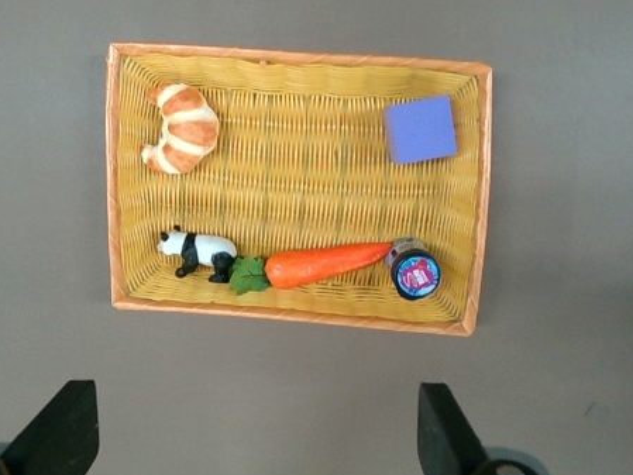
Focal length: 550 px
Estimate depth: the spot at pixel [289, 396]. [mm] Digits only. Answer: 671
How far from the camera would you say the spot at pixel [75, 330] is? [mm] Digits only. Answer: 660
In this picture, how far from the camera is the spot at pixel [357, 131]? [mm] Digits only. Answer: 614
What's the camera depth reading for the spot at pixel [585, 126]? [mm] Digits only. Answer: 615
